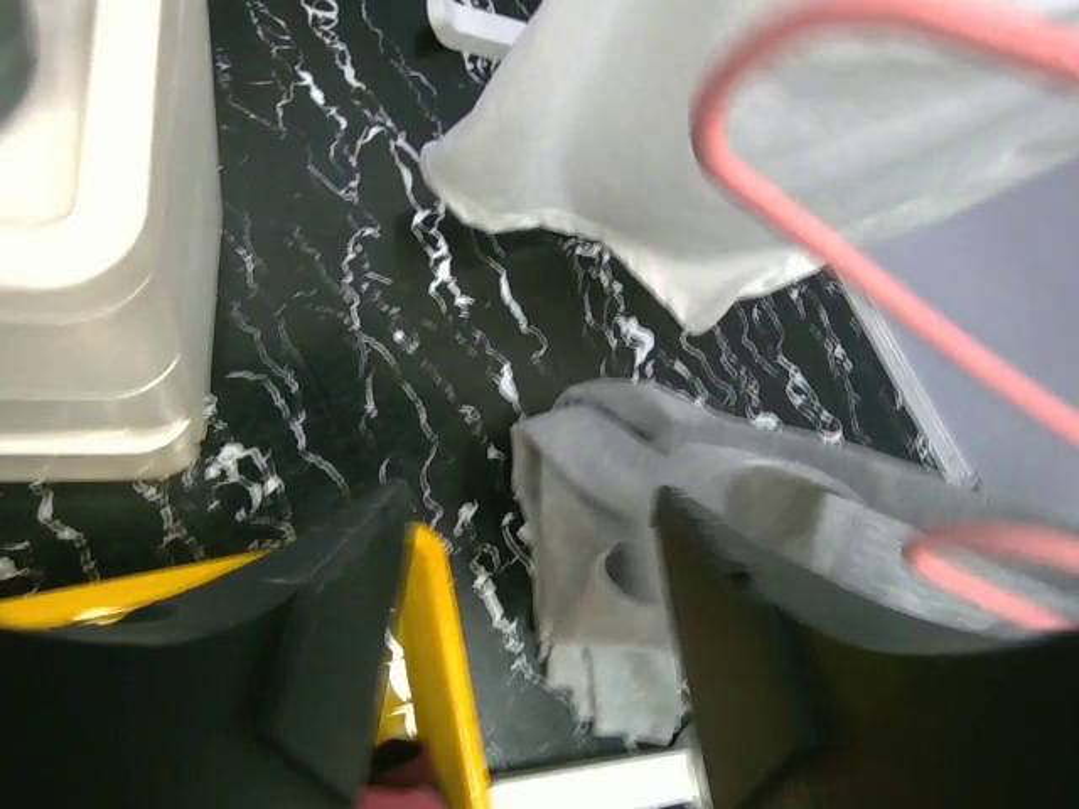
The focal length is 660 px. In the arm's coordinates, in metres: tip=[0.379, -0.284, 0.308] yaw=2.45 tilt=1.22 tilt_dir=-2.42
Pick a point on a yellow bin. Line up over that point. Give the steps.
Yellow bin: pixel (435, 698)
Spot straight below the gripper: (346, 579)
Gap right in the image ≈ 0.049 m
Gap up in the image ≈ -0.066 m
Image right, in the arm's axes = (cos(yaw), sin(yaw)) = (cos(2.45), sin(2.45)) = (-0.770, 0.638)
Image up, in the arm's axes = (-sin(yaw), cos(yaw)) = (-0.638, -0.770)
Move = gap right * image right + gap up * image up = 0.049 * (-0.770, 0.638) + (-0.066) * (-0.638, -0.770) = (0.004, 0.082) m
New position = tip + move = (0.379, -0.284) + (0.004, 0.082) = (0.383, -0.202) m
Distance to move = sqrt(0.004^2 + 0.082^2) = 0.082 m
Lined up before moving (within 0.02 m)? 0.082 >= 0.02, so no
